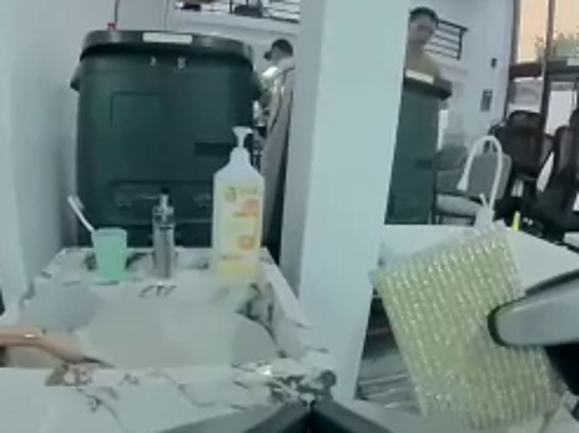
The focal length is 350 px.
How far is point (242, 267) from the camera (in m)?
0.722
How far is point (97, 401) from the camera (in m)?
0.338
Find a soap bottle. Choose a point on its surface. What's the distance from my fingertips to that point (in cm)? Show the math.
Where the fingertips would meet: pixel (324, 396), depth ≈ 11.0 cm
Soap bottle: pixel (240, 186), depth ≈ 67.6 cm
Forward = object depth − fingertip depth = 67.6 − 11.0 = 56.6 cm
Right of the fingertips ≈ -12.3 cm
Down from the fingertips ≈ -14.5 cm
Distance = √(forward² + right² + down²) = √(56.6² + (-12.3)² + (-14.5)²) = 59.7 cm
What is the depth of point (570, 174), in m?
2.039
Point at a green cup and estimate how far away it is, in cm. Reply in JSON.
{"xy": [111, 242], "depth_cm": 65.2}
